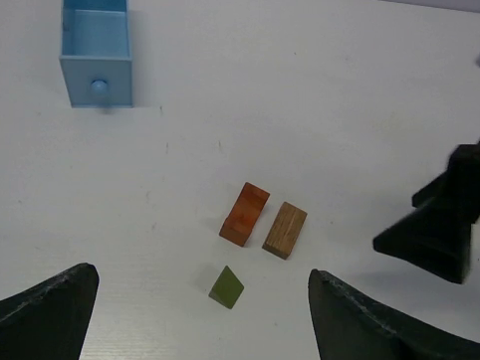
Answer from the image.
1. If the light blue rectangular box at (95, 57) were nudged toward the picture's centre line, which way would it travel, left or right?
right
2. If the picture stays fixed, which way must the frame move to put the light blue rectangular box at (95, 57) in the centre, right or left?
left
